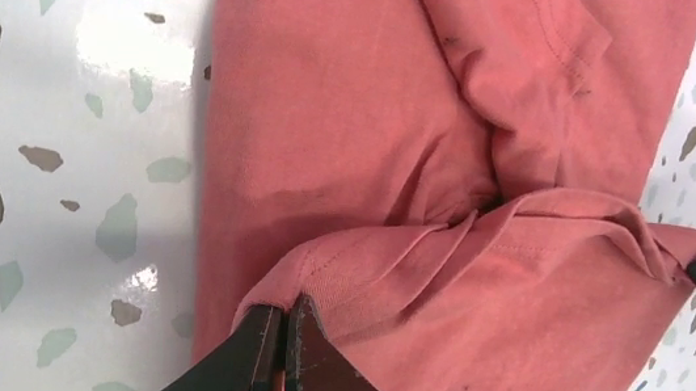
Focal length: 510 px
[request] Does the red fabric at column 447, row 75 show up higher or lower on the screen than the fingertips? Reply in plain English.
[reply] In the image, the red fabric at column 447, row 75 appears higher than the fingertips.
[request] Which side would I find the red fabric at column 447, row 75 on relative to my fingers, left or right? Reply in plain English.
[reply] Right, as far as I can tell.
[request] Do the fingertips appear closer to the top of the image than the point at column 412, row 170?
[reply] No.
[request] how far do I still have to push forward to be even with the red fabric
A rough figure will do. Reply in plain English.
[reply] Estimated 0.09 m.
